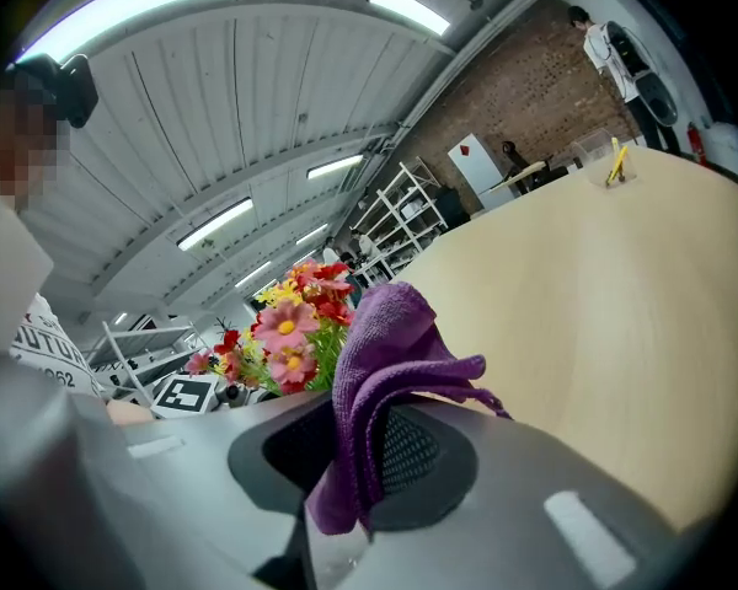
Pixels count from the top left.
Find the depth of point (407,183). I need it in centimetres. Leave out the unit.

391.8

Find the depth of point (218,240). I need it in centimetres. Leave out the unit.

287.3

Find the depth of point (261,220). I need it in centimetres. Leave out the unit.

351.1

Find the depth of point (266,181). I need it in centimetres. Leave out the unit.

240.5

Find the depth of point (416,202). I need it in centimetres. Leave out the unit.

366.5

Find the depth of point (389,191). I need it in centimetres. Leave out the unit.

400.7

